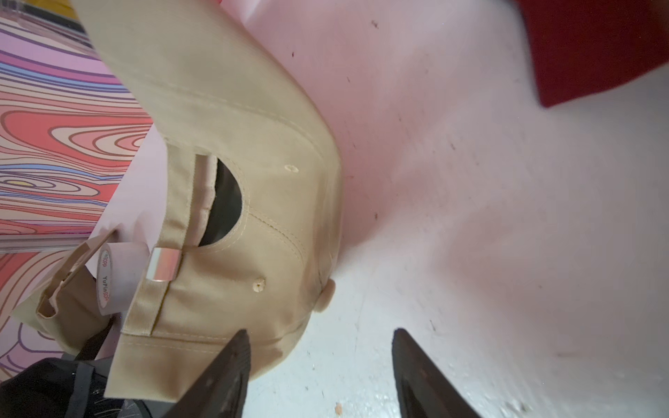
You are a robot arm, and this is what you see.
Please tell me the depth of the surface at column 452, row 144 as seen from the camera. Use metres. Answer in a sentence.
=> From the lens, the surface at column 452, row 144 is about 0.117 metres away.
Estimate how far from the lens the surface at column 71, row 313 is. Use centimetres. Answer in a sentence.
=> Along the camera's viewing axis, the surface at column 71, row 313 is 36.3 centimetres out.
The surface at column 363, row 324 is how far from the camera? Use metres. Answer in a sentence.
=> The estimated depth of the surface at column 363, row 324 from the camera is 0.141 metres.
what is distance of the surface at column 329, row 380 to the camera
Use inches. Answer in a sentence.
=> The distance from the camera to the surface at column 329, row 380 is 6.1 inches.
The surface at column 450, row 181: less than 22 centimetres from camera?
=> Yes.
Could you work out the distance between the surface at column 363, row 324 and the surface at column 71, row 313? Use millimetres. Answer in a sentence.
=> The Euclidean distance from the surface at column 363, row 324 to the surface at column 71, row 313 measures 478 millimetres.
